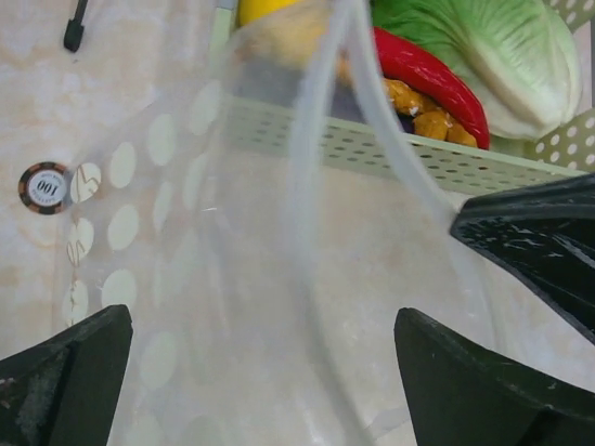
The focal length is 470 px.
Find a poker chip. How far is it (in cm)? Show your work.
Position in the image: (42, 183)
Endpoints: (43, 161), (43, 213)
Size in pixels = 213 − 161 = 52 px
Actual size ≈ 3.9 cm
Depth = focal length × actual size / size in pixels = 470 × 3.9 / 52 = 35.2 cm
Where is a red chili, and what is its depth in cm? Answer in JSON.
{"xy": [409, 65], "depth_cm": 34.4}
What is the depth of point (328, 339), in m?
0.36
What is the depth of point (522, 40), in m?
0.33
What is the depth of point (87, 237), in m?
0.34
